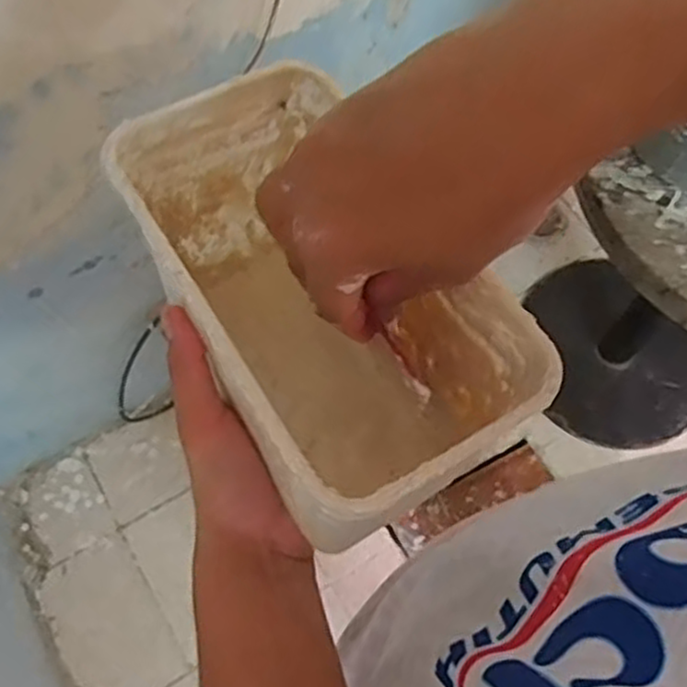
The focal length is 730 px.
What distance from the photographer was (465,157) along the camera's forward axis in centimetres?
22.4

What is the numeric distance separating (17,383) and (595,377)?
1110mm

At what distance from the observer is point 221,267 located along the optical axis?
42.0 centimetres

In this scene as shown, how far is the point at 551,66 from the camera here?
210 mm

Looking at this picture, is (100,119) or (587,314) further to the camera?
(587,314)

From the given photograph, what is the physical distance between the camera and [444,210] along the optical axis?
0.755 ft

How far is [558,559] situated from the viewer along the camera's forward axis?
32.6cm

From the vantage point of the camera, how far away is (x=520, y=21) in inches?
8.13

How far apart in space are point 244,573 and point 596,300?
1308 mm

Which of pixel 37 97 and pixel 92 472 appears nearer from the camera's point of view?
pixel 37 97

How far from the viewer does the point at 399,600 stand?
0.474 meters

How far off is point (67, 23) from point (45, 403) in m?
0.797

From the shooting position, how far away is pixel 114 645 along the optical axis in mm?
1333

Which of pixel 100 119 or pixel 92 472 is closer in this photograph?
pixel 100 119

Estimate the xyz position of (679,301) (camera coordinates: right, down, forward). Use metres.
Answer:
(0.374, -0.047, 0.817)

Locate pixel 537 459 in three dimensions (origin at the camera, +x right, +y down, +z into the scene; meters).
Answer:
(0.390, 0.233, 1.476)

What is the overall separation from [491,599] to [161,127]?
264 mm

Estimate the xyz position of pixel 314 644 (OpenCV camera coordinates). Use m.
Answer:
(-0.014, 0.149, 0.363)

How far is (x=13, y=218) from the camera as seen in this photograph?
85.6 cm

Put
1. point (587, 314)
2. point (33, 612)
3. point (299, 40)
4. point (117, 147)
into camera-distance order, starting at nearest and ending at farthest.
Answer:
point (117, 147), point (299, 40), point (33, 612), point (587, 314)

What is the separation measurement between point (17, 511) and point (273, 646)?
1.240 meters

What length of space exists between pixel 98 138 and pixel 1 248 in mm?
186

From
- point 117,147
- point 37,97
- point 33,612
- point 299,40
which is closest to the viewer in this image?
point 117,147
